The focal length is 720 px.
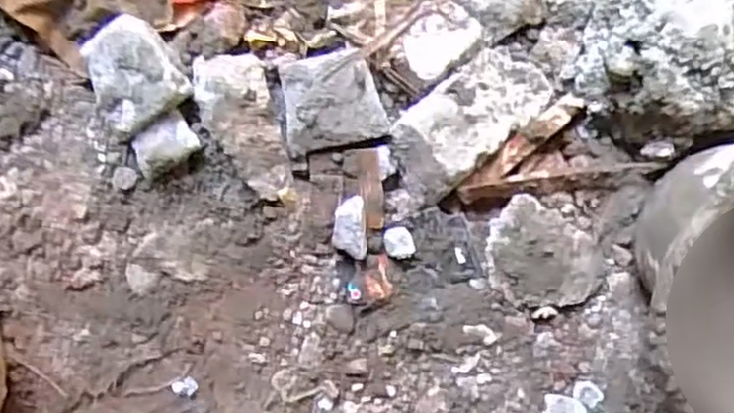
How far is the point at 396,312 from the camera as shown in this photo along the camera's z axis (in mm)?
632

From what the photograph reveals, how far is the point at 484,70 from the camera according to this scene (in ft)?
1.994

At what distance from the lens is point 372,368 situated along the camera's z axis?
64.1 cm

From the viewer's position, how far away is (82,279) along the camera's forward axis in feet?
2.003

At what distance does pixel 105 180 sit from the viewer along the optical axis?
1.965ft

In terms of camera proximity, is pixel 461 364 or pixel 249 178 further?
pixel 461 364

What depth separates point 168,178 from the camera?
0.594 meters

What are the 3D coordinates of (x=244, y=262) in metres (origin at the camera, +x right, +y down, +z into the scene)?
(-0.102, 0.047, 0.614)

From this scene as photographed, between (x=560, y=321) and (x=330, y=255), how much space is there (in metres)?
0.216

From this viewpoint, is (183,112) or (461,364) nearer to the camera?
(183,112)

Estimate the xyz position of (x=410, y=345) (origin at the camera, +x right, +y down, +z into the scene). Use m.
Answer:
(0.039, 0.123, 0.637)

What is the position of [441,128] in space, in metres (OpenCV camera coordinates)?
(0.060, -0.062, 0.579)

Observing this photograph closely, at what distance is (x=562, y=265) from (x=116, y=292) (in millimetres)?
378

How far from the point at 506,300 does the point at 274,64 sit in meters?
0.281

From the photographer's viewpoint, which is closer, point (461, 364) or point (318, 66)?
point (318, 66)

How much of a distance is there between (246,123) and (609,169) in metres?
0.309

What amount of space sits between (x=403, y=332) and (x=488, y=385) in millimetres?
97

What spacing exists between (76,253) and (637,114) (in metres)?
0.473

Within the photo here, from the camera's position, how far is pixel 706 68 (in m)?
0.547

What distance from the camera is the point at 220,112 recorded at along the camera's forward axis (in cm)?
57.1

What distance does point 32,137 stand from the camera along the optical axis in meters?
0.596
